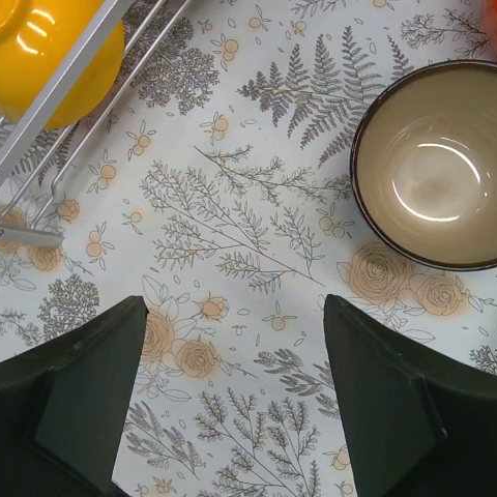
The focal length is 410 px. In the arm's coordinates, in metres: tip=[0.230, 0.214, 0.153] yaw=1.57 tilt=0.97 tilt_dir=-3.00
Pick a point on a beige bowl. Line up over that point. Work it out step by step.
Beige bowl: at (459, 168)
Spot straight below the gripper: (275, 297)
Error right in the image ≈ 0.119 m
Error up in the image ≈ 0.083 m
Image right, in the arm's axes = (cos(yaw), sin(yaw)) = (cos(1.57), sin(1.57)) = (0.001, 1.000)
Image up, in the arm's axes = (-sin(yaw), cos(yaw)) = (-1.000, 0.001)
Move = error right × image right + error up × image up = 0.119 × (0.001, 1.000) + 0.083 × (-1.000, 0.001) = (-0.083, 0.119) m
Target = tip + move = (0.230, 0.214) + (-0.083, 0.119) = (0.147, 0.333) m
Distance to move = √((-0.083)² + 0.119²) = 0.145 m
Already lined up (within 0.02 m)? 0.145 ≥ 0.02, so no
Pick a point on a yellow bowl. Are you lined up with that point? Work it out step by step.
Yellow bowl: at (7, 44)
Spot straight below the gripper: (275, 297)
Error right in the image ≈ -0.139 m
Error up in the image ≈ 0.142 m
Image right, in the arm's axes = (cos(yaw), sin(yaw)) = (cos(1.57), sin(1.57)) = (0.001, 1.000)
Image up, in the arm's axes = (-sin(yaw), cos(yaw)) = (-1.000, 0.001)
Move = error right × image right + error up × image up = -0.139 × (0.001, 1.000) + 0.142 × (-1.000, 0.001) = (-0.142, -0.139) m
Target = tip + move = (0.230, 0.214) + (-0.142, -0.139) = (0.088, 0.075) m
Distance to move = √((-0.142)² + (-0.139)²) = 0.199 m
Lined up (within 0.02 m)? 0.199 ≥ 0.02, so no
